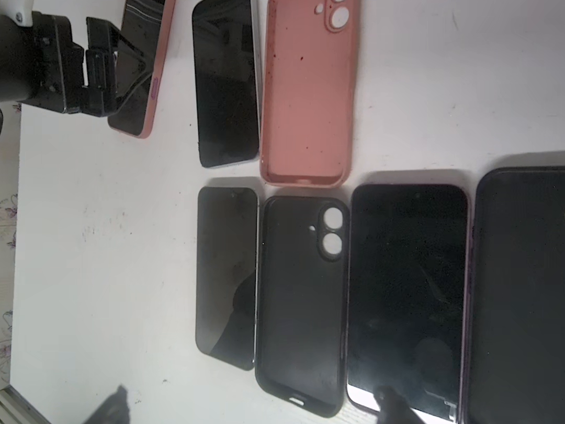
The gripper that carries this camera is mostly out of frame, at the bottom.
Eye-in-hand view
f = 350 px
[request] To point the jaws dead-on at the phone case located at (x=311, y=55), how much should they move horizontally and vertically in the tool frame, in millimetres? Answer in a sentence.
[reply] The alignment correction needed for the phone case located at (x=311, y=55) in the gripper frame is 48 millimetres to the right and 67 millimetres up.
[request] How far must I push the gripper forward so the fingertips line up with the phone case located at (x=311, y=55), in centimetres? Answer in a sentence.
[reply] Moving straight along its axis, the tool tip reaches the level of the phone case located at (x=311, y=55) after 23.5 centimetres.
